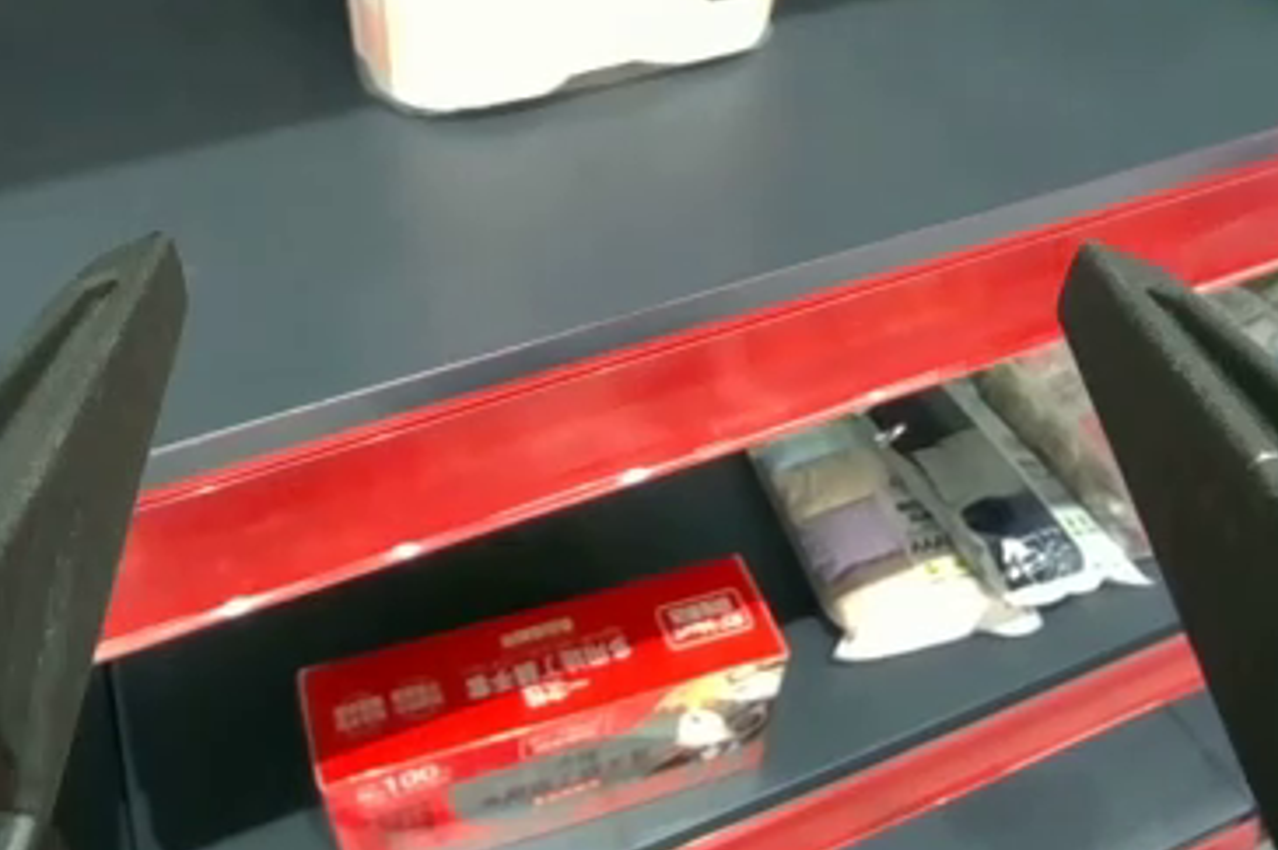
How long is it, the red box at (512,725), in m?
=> 0.242 meters
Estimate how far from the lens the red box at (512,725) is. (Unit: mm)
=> 567 millimeters
